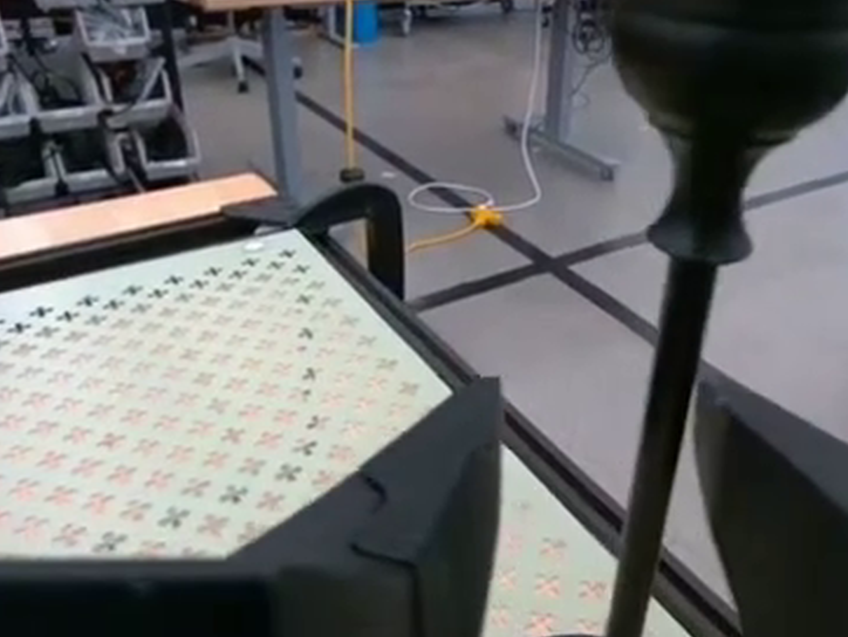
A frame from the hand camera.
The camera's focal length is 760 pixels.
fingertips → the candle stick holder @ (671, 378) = 0.8 in
